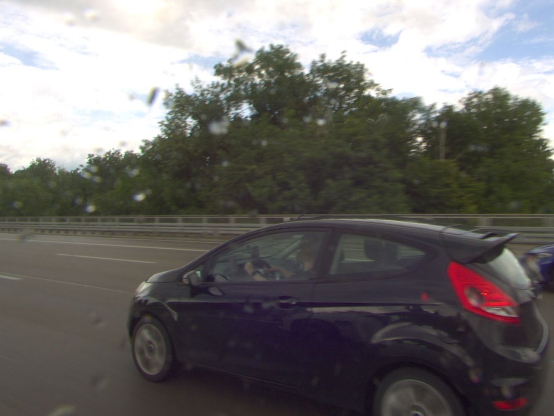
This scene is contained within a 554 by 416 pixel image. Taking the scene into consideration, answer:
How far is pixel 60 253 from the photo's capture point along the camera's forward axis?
1709 centimetres

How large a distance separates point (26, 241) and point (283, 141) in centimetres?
1583

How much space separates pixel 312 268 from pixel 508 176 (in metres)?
34.7

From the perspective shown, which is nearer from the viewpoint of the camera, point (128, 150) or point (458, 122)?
point (458, 122)

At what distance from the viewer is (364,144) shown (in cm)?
3174

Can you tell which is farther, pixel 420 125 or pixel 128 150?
pixel 128 150

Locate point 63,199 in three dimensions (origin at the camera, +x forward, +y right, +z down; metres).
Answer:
(73.09, -35.76, -1.43)

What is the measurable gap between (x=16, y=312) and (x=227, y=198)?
22.6m

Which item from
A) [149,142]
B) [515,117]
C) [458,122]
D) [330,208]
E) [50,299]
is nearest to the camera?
[50,299]

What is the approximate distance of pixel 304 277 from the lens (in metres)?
2.95

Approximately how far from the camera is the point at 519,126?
35.8m

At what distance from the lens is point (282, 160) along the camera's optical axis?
2792cm

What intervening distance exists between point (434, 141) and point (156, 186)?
24.0 meters

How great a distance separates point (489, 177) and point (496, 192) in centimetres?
305

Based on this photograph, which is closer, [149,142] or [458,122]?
[458,122]

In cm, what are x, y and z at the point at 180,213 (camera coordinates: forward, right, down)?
(3243, -738, 43)

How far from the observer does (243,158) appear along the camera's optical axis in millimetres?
27709

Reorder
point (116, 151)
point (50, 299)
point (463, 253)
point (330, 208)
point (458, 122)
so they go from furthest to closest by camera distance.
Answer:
point (116, 151) → point (458, 122) → point (330, 208) → point (50, 299) → point (463, 253)

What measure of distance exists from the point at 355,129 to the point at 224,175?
34.5ft

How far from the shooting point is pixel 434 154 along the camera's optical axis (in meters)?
33.8

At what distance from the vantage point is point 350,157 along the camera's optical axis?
2830 centimetres

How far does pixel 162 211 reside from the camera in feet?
110

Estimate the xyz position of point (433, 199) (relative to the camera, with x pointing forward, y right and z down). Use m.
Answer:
(25.63, 10.20, -0.53)
